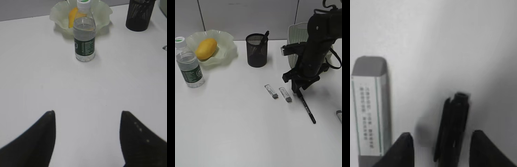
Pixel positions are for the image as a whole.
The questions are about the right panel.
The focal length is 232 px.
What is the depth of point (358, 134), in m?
0.127
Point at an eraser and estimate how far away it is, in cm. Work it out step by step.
Position in the image: (371, 111)
Edges: (355, 115), (391, 112)
Apparent size = sqrt((391 - 355)**2 + (115 - 112)**2) = 36 px
Actual size ~ 1.9 cm
Depth = focal length * actual size / apparent size = 232 * 1.9 / 36 = 12.2 cm
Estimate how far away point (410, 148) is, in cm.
10.7
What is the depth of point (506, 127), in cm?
13.2
